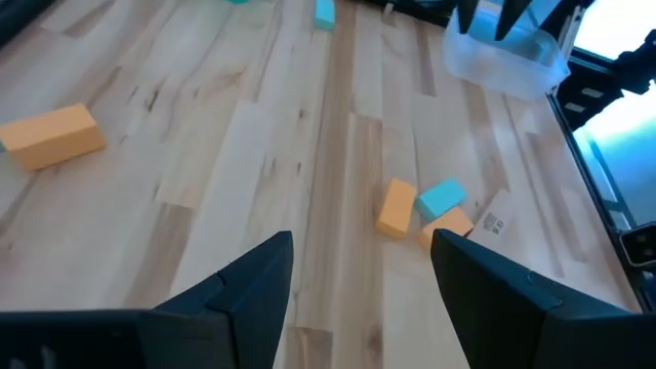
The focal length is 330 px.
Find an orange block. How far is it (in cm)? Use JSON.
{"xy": [46, 138], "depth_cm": 25.8}
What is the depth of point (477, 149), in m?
0.450
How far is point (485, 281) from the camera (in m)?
0.075
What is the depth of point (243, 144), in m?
0.345
